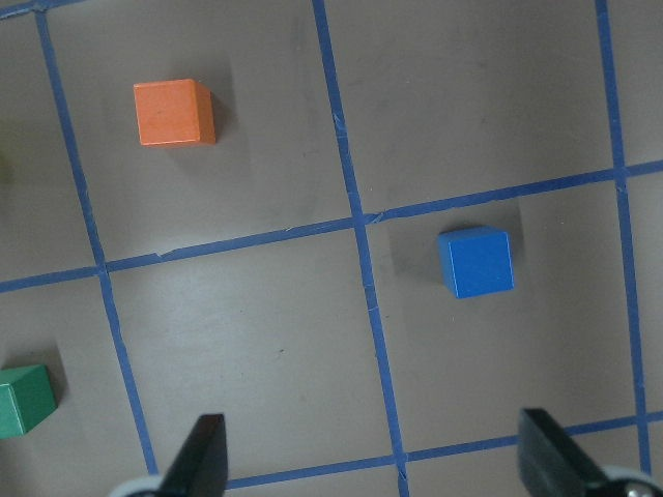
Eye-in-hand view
<question>Estimate the distance from the camera to point (585, 257).</question>
<answer>438 mm</answer>
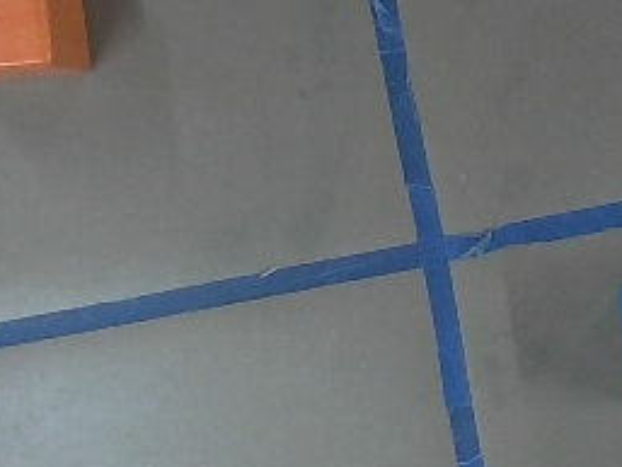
<question>Estimate the distance from the camera to point (441, 122).</question>
<answer>425 mm</answer>
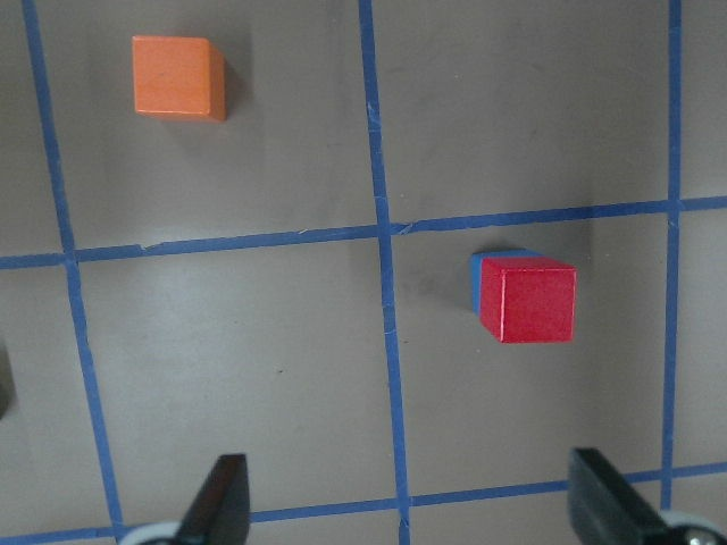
<question>Estimate the distance from the camera to point (620, 290).</question>
<answer>436 mm</answer>
